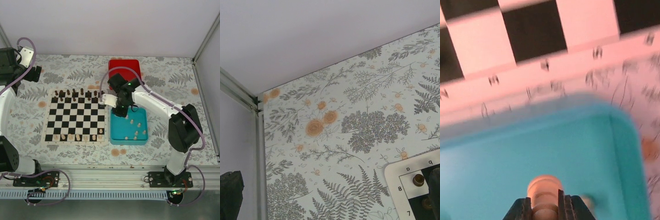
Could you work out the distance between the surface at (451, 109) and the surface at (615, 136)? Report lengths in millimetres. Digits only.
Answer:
121
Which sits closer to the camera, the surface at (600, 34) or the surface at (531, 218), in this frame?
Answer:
surface at (531, 218)
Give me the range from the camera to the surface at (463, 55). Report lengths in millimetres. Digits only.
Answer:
170
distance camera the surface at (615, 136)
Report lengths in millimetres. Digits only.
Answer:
187
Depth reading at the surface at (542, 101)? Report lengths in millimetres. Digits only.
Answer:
181
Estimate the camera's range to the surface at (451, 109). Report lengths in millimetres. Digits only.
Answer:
177
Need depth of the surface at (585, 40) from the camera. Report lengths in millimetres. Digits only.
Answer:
175
